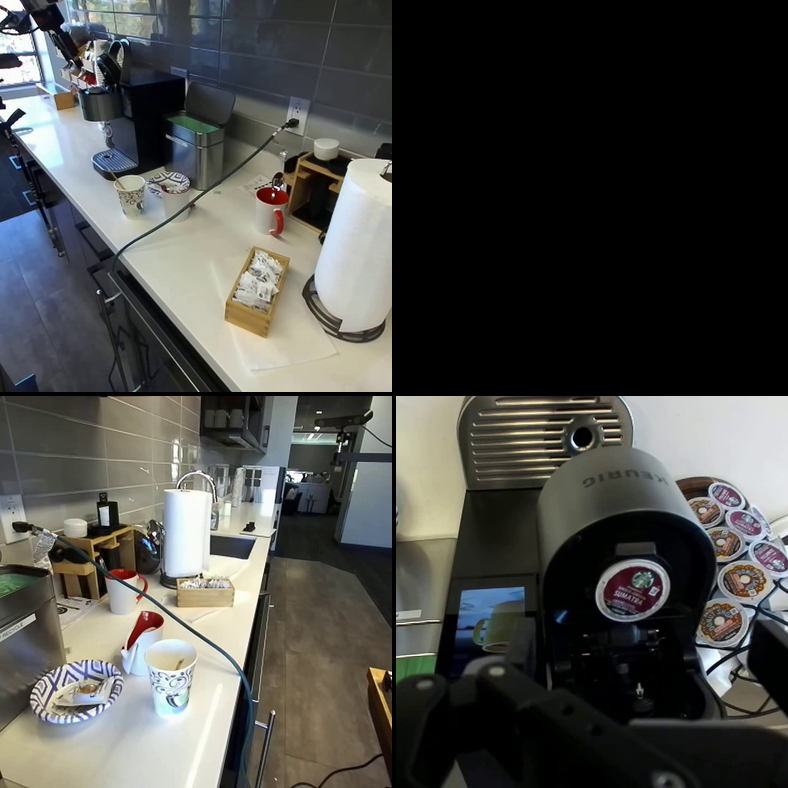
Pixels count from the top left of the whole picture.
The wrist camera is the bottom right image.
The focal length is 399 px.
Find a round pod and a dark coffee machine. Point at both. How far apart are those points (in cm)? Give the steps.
Round pod: at (633, 590), depth ≈ 26.4 cm
Dark coffee machine: at (607, 489), depth ≈ 25.3 cm
Offset across the image ≈ 6.7 cm
Depth offset = 26.4 - 25.3 = 1.1 cm
Total distance = sqrt(offset across the image^2 + depth offset^2) = sqrt(6.7^2 + 1.1^2) = 6.8 cm
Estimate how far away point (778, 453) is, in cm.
54.0
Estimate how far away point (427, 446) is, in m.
0.484
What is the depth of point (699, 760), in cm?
8.5
